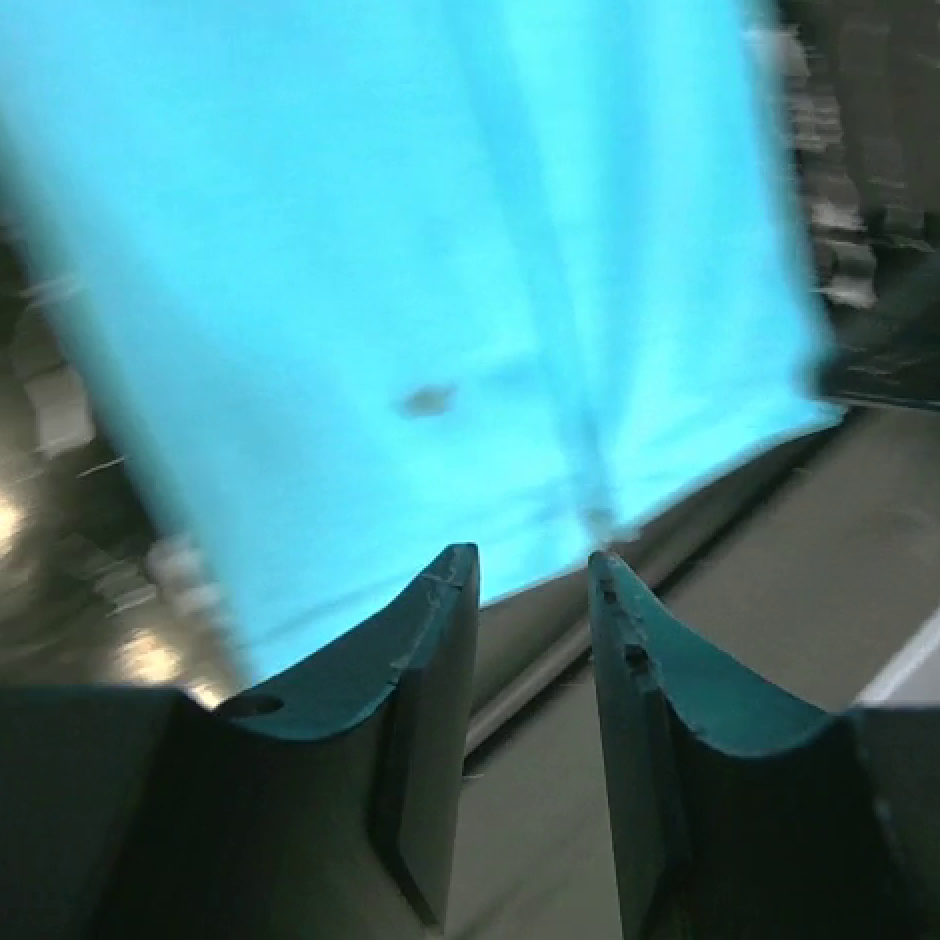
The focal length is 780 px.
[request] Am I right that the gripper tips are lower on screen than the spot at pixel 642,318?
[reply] yes
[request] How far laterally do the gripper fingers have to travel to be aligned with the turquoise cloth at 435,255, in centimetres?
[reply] 2.9 cm to the left
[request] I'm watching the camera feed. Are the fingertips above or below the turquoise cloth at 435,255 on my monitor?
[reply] below
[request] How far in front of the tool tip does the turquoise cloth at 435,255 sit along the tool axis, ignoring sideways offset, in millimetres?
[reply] 103 mm
